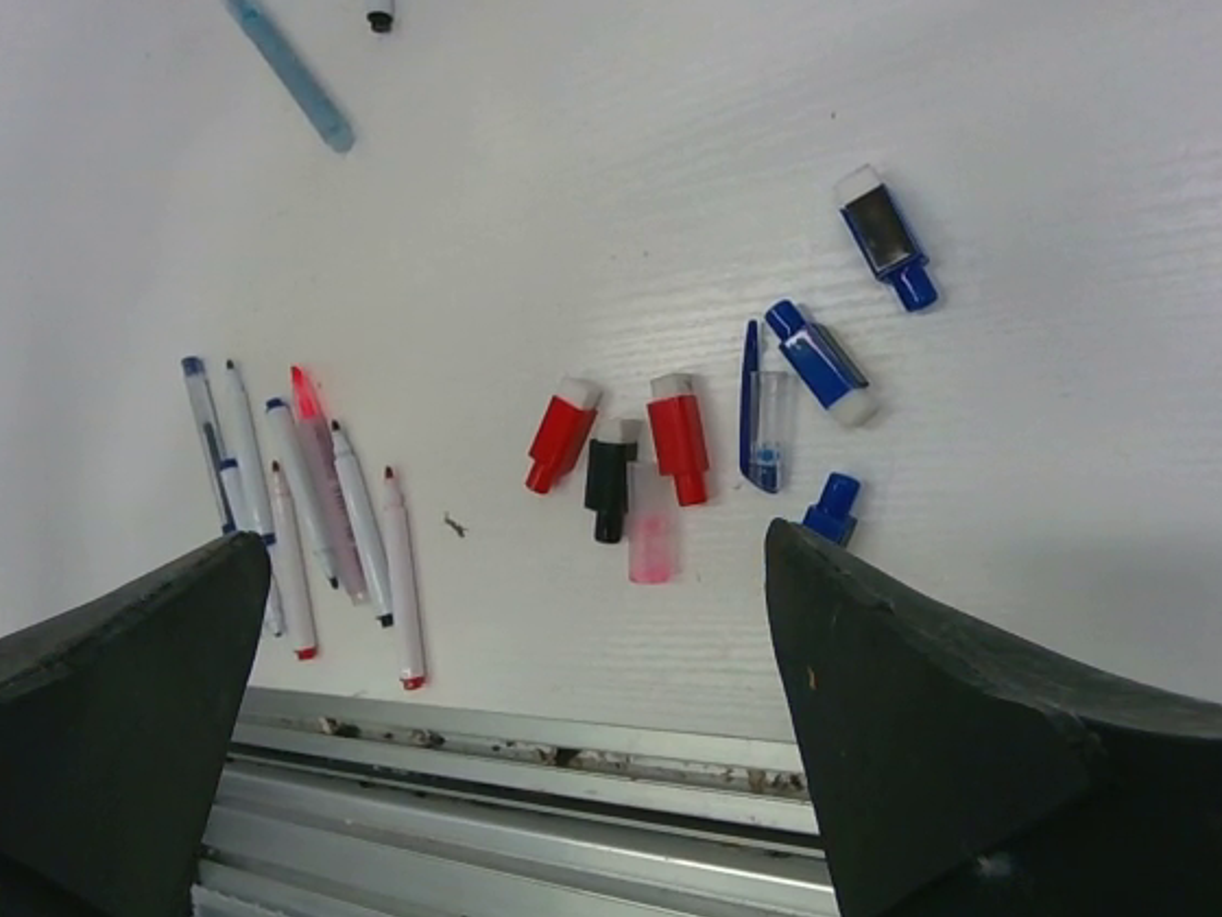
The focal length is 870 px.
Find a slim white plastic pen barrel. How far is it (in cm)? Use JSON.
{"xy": [396, 514], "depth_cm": 34.2}
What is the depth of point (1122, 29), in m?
0.20
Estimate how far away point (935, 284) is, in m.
0.23
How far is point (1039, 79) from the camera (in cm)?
21.4
